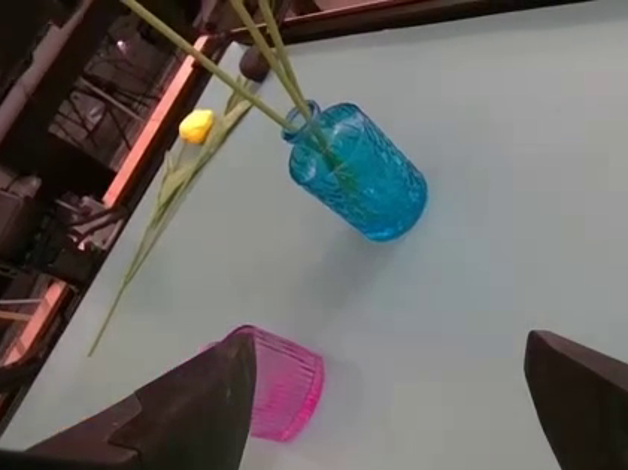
Distance from the end of the fingers to the blue vase at (351, 169), please.
Answer: 216 millimeters
